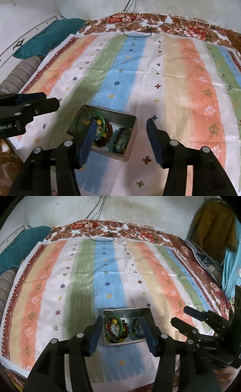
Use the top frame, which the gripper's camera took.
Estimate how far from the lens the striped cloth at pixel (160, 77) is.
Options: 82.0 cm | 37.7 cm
37.7 cm

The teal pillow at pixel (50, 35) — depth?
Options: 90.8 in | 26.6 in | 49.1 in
26.6 in

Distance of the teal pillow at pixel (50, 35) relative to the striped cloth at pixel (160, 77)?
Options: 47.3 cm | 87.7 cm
87.7 cm

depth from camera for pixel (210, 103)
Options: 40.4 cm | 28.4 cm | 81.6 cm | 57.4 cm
28.4 cm

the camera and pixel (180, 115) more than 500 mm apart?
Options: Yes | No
No

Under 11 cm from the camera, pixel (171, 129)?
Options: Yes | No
No

